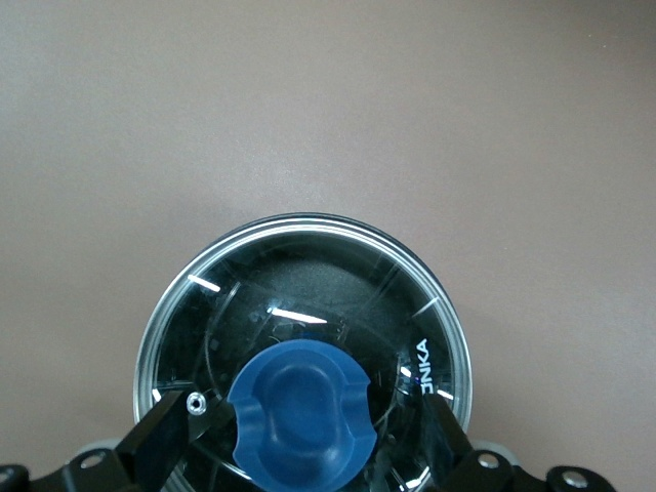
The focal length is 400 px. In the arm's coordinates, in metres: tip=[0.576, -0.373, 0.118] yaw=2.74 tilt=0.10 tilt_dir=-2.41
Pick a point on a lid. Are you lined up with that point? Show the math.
Lid: at (326, 279)
Where the gripper would land: (306, 400)
Gap right in the image ≈ 0.011 m
Gap up in the image ≈ 0.047 m
Image right, in the arm's axes = (cos(yaw), sin(yaw)) = (cos(2.74), sin(2.74)) = (-0.920, 0.391)
Image up, in the arm's axes = (-sin(yaw), cos(yaw)) = (-0.391, -0.920)
Move = gap right × image right + gap up × image up = 0.011 × (-0.920, 0.391) + 0.047 × (-0.391, -0.920) = (-0.028, -0.039) m
Goal = tip + move = (0.576, -0.373) + (-0.028, -0.039) = (0.548, -0.412) m
Distance to move = √((-0.028)² + (-0.039)²) = 0.048 m
Lined up (within 0.02 m)? 0.048 ≥ 0.02, so no
